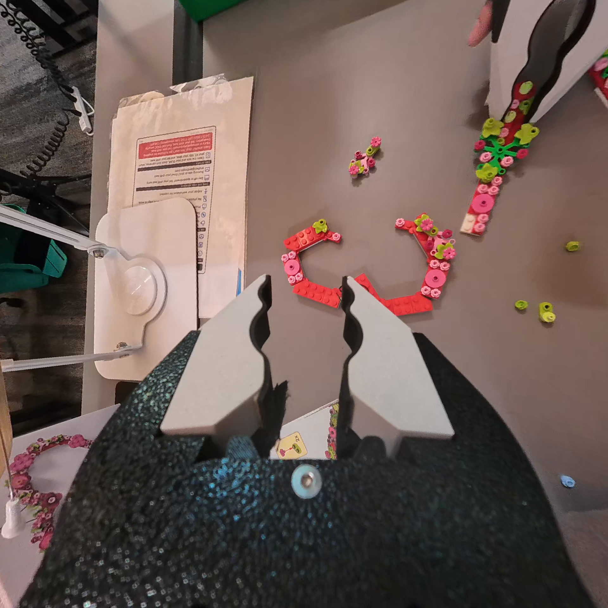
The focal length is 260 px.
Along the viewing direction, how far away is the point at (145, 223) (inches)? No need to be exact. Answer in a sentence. The point at (145, 223) appears at a camera distance of 13 in.
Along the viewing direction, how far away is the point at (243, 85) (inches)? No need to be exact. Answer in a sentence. The point at (243, 85) appears at a camera distance of 12 in.
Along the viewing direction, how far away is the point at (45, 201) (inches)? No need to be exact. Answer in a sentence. The point at (45, 201) appears at a camera distance of 55 in.
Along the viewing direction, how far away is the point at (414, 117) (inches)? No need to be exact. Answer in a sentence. The point at (414, 117) appears at a camera distance of 10 in.
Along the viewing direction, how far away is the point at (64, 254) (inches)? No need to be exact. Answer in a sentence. The point at (64, 254) appears at a camera distance of 60 in.
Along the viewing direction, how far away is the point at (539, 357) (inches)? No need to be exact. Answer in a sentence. The point at (539, 357) appears at a camera distance of 8 in.
